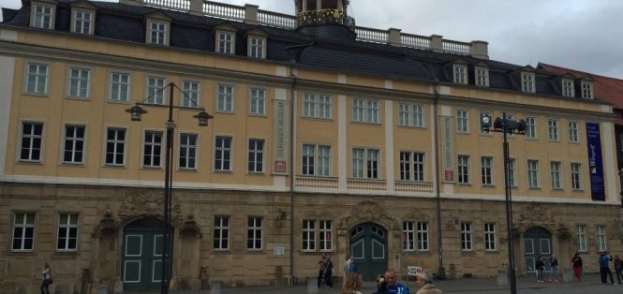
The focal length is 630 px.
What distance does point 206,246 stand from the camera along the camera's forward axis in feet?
98.2

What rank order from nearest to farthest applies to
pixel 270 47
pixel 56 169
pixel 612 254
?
pixel 56 169 → pixel 270 47 → pixel 612 254

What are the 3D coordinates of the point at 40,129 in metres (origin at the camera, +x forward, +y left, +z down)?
(27.84, 11.91, -0.76)

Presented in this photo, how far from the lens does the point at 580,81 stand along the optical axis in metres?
42.6

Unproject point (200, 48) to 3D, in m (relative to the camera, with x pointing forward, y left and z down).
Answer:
(31.89, 5.57, -4.98)

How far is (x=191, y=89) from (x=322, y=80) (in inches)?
284

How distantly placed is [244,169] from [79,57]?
929cm

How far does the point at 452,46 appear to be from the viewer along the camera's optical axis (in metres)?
46.9

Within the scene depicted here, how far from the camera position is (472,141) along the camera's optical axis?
37527 millimetres

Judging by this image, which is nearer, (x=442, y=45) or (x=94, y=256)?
(x=94, y=256)

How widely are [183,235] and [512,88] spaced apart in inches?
906

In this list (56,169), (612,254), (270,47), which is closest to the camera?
(56,169)

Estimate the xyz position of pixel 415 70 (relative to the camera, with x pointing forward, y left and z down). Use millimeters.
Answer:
(37471, -6169, -4529)

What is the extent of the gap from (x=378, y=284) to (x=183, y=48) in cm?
2365

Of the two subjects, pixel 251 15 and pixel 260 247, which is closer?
pixel 260 247

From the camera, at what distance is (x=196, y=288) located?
29201mm

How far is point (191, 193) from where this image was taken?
98.4 ft

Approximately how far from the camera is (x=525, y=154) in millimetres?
38890

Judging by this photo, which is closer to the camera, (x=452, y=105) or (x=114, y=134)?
(x=114, y=134)

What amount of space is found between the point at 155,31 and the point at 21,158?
28.4ft

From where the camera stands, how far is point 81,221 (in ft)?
91.2

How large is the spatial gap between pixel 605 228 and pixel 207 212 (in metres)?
26.2

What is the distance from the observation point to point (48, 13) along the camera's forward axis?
28.7m
